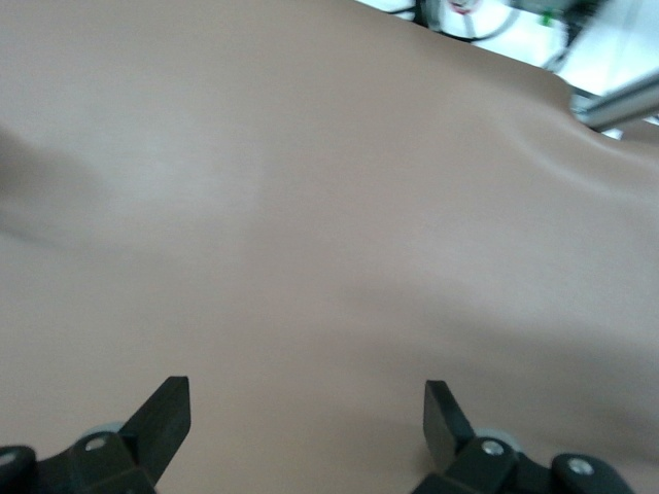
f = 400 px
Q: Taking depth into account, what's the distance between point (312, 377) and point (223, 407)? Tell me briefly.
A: The distance is about 0.129 m.
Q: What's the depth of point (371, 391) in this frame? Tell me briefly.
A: 0.562 m, roughly.
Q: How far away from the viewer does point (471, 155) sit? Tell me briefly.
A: 0.551 m or so.
